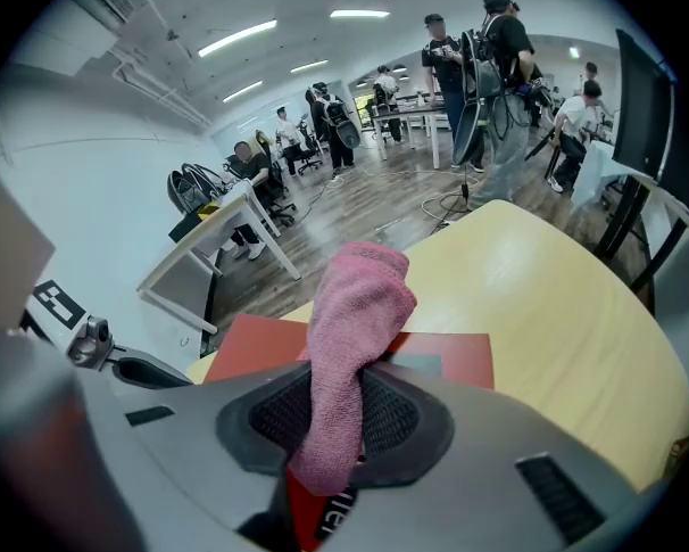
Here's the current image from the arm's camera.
Tell me how far into the scene the cloth at column 359, row 311 sits, measured from the camera. (Unit: metres) Answer in a sentence.

From the lens, the cloth at column 359, row 311 is about 0.10 m away.

how far is it the cloth at column 359, row 311 to the book at column 450, row 356
(Unit: metres) Answer in a sentence.

The distance from the cloth at column 359, row 311 to the book at column 450, row 356 is 0.07 m.

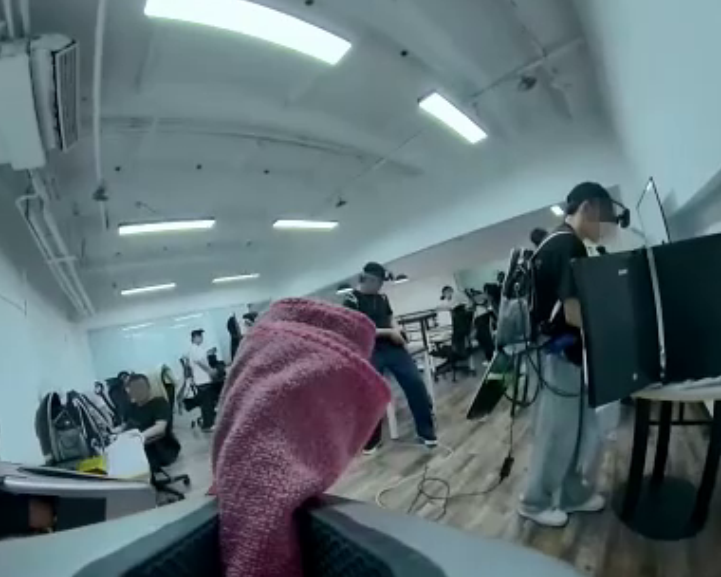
Tell me how far into the scene the spot at pixel column 408, row 251 sits, measured from the camera. (Unit: metres) Answer in a sentence.

From the lens, the spot at pixel column 408, row 251 is about 5.24 m away.

how far is it the spot at pixel column 401, row 224 to the spot at pixel column 158, row 304
(Unit: metres) Answer in a sentence.

The distance from the spot at pixel column 401, row 224 to the spot at pixel column 158, row 304 is 4.68 m.

